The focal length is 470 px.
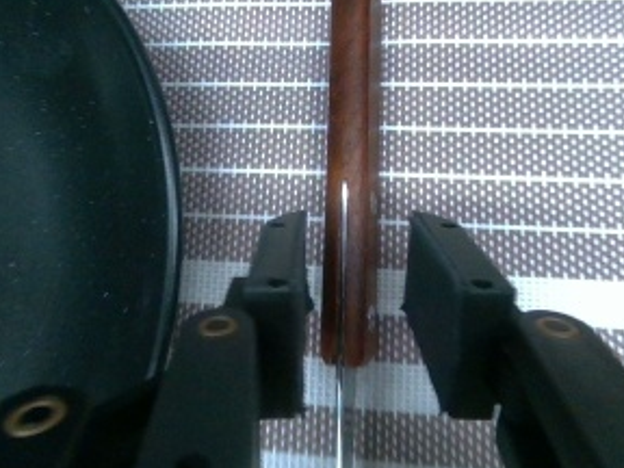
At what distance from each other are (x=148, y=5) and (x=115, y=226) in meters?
0.072

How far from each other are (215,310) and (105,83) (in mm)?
75

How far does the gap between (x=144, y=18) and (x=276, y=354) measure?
11.4cm

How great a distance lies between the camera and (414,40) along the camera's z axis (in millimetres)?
127

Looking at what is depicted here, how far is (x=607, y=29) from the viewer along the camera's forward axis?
0.399 ft

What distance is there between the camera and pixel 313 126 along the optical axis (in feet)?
0.415

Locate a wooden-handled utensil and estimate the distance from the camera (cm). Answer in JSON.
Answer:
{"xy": [352, 167], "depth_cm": 9.7}

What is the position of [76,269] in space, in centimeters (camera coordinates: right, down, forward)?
(-5.8, 0.9, 11.5)

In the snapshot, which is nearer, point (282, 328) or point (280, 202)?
point (282, 328)

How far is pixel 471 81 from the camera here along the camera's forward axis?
12.4 centimetres

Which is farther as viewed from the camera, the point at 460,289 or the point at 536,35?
the point at 536,35

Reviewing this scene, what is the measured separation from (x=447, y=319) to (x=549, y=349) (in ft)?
0.053

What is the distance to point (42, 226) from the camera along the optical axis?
120 mm

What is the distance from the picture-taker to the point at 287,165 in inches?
4.94

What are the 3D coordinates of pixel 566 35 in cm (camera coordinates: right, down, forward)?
(6.7, -5.2, 12.3)

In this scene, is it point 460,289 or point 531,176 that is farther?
point 531,176

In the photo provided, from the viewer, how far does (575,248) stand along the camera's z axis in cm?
11.3

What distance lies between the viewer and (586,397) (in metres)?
0.055
